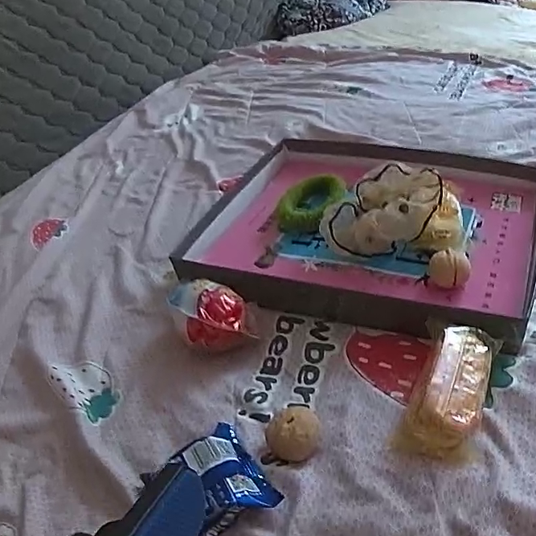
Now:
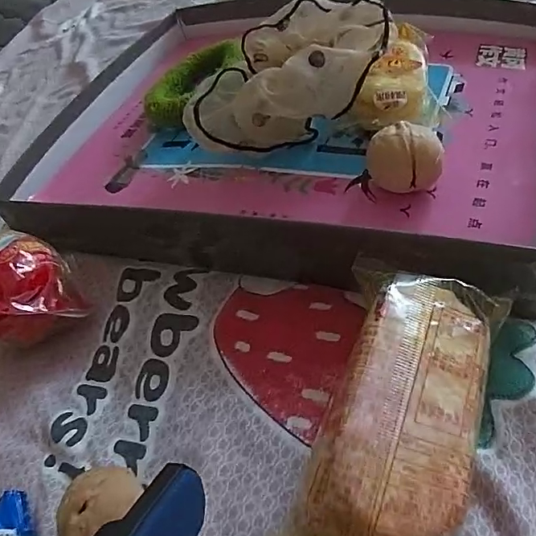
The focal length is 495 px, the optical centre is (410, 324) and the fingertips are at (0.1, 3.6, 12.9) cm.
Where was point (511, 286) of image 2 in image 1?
[502, 335]
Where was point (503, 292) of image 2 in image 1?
[498, 337]
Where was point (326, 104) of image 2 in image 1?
[406, 234]
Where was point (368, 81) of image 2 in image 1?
[430, 222]
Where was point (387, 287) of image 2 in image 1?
[445, 329]
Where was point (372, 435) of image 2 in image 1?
[442, 387]
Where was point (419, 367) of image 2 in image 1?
[460, 363]
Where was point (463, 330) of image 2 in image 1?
[479, 351]
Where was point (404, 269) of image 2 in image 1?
[452, 323]
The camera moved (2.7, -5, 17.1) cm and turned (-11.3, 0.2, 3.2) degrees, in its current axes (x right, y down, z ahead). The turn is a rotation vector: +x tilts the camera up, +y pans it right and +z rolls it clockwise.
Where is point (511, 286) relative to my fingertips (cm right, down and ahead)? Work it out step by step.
In image 1: (502, 335)
Lens distortion: small
With the camera's turn undone = (502, 335) rotated by (11.3, -0.2, -3.2) degrees = (499, 231)
Parallax in y = 231 - 286 = -55 px
Pixels from centre = 231 - 324 = -93 px
Depth = (focal length * move down - pixels from centre * move ahead) / parallax = (495 * (-5) - (-93) * 17.1) / (-55) = (-2475 - (-1590.3)) / (-55) = -884.7 / (-55) = 16.1 cm
Right of the camera = (x - centre x) * depth / focal length = (511 - 410) * 16.1 / 495 = 3.3 cm
Down from the camera = (y - centre y) * depth / focal length = (286 - 324) * 16.1 / 495 = -1.2 cm
From the fingertips = (right, down, depth) - fingertips = (3.3, -1.2, 16.1) - (0.1, 3.6, 12.9) = (3.2, -4.8, 3.2) cm
If I closed now, would that point be between the fingertips? no
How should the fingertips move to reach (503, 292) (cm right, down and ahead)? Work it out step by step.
In image 1: (498, 337)
Lens distortion: small
With the camera's turn undone = (498, 337) rotated by (11.3, -0.2, -3.2) degrees = (495, 234)
Parallax in y = 234 - 292 = -58 px
Pixels from centre = 234 - 324 = -90 px
Depth = (focal length * move down - pixels from centre * move ahead) / parallax = (495 * (-5) - (-90) * 17.1) / (-58) = (-2475 - (-1539)) / (-58) = -936 / (-58) = 16.1 cm
Right of the camera = (x - centre x) * depth / focal length = (503 - 410) * 16.1 / 495 = 3.0 cm
Down from the camera = (y - centre y) * depth / focal length = (292 - 324) * 16.1 / 495 = -1.0 cm
From the fingertips = (right, down, depth) - fingertips = (3.0, -1.0, 16.1) - (0.1, 3.6, 12.9) = (2.9, -4.6, 3.2) cm
If I closed now, would that point be between the fingertips? no
